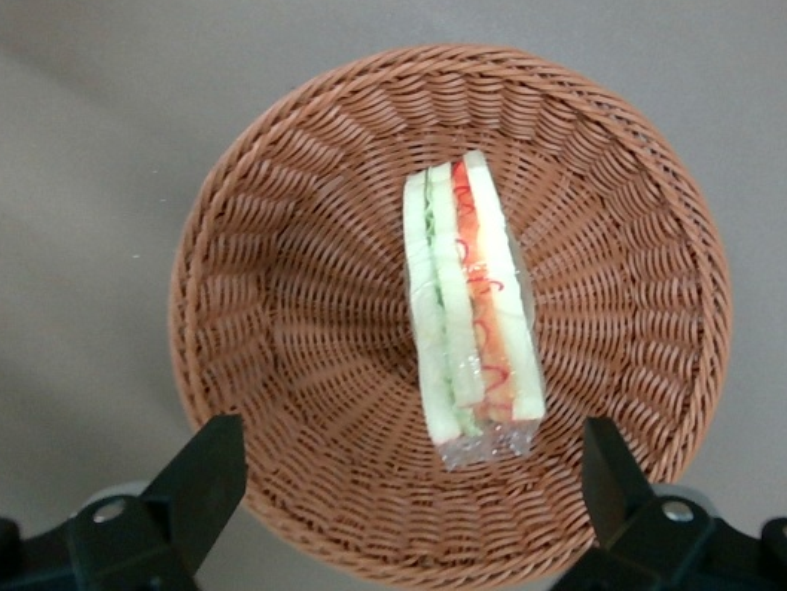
<question>So if I just push forward from here, do I pass within 5 cm of the sandwich at [472, 308]?</question>
<answer>Yep</answer>
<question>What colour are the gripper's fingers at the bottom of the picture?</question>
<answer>Black</answer>
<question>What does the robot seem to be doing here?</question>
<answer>Picking up or placing a wrapped sandwich in a basket</answer>
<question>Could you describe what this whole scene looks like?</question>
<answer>A round, reddish-brown wicker basket sits on a plain grey surface, seen from above. Inside it lies a clear-wrapped sandwich with white bread and layers of green and orange-red filling. Two black gripper fingers reach in from the bottom corners.</answer>
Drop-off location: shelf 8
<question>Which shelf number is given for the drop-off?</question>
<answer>The drop-off is at shelf 8.</answer>
